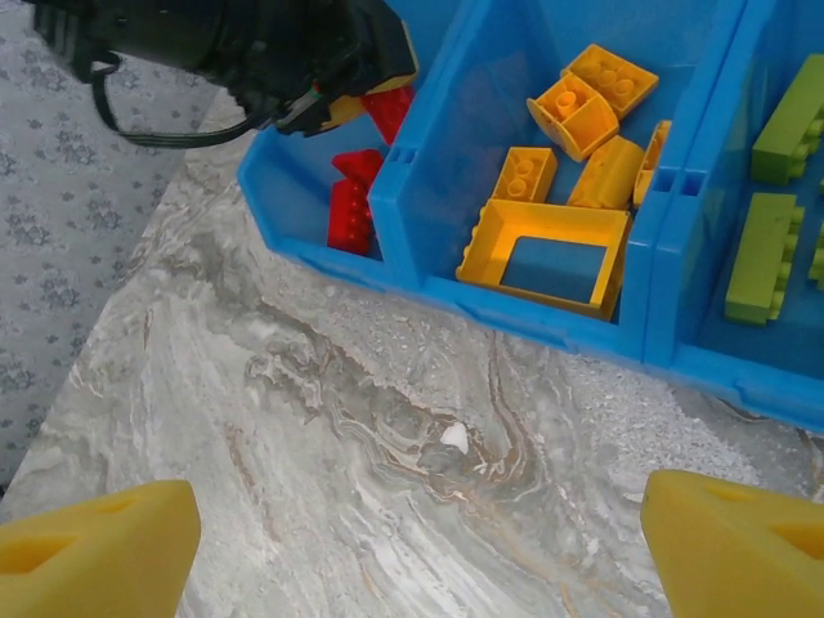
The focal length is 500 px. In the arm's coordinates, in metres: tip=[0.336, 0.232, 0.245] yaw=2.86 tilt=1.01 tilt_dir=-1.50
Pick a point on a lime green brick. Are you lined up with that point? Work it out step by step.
Lime green brick: pixel (762, 267)
Where the gripper would land, going straight down: (621, 539)
Offset right in the image ≈ 0.099 m
Offset up in the image ≈ 0.120 m
Image right, in the arm's axes = (cos(yaw), sin(yaw)) = (cos(2.86), sin(2.86)) = (-0.961, 0.278)
Image up, in the arm's axes = (-sin(yaw), cos(yaw)) = (-0.278, -0.961)
Move = offset right · image right + offset up · image up = 0.099 · (-0.961, 0.278) + 0.120 · (-0.278, -0.961) = (-0.128, -0.088) m
New position = tip + move = (0.336, 0.232) + (-0.128, -0.088) = (0.208, 0.144) m
Distance to move = √((-0.128)² + (-0.088)²) = 0.155 m
Lined up (within 0.02 m)? 0.155 ≥ 0.02, so no
